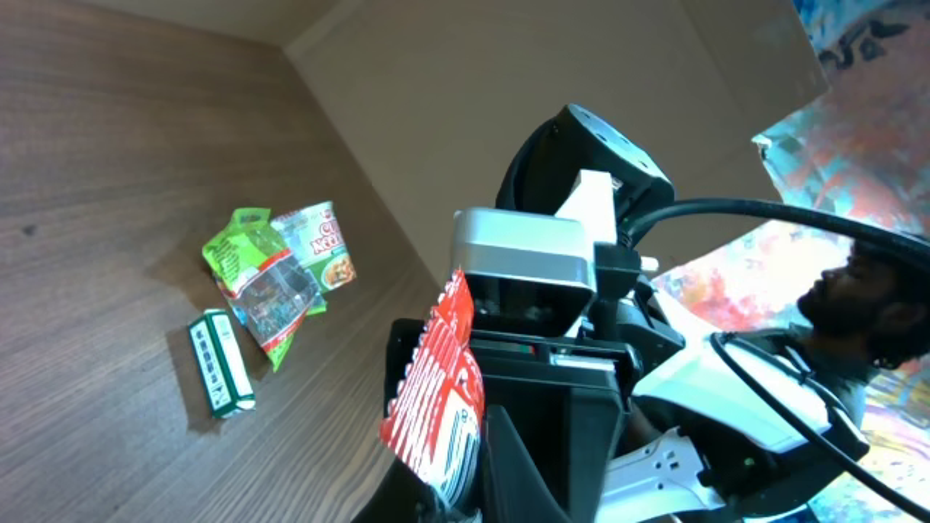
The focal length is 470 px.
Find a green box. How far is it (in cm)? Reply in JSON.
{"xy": [230, 397], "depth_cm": 42.6}
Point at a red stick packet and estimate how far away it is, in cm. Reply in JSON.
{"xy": [430, 426], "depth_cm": 7.7}
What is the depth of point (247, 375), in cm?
48.6
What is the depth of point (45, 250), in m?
0.378
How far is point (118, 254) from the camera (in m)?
0.429
